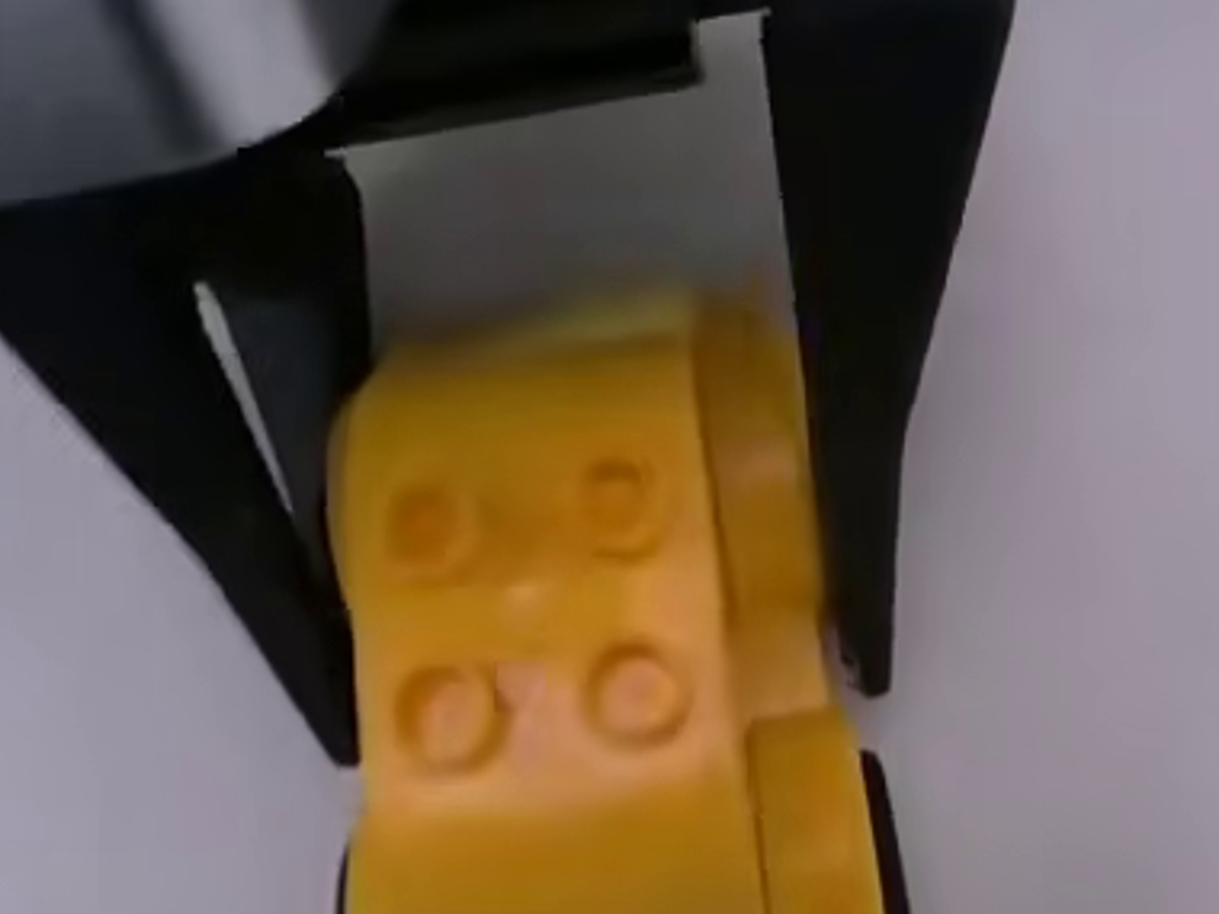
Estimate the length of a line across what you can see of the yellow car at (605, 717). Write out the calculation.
Physical size ≈ 4.9 cm
Edges: (359, 750), (833, 688)
Size in the image = √((833 - 359)² + (750 - 688)²) = 478 px
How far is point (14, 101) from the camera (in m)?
0.053
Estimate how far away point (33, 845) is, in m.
0.166
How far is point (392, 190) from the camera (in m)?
0.188
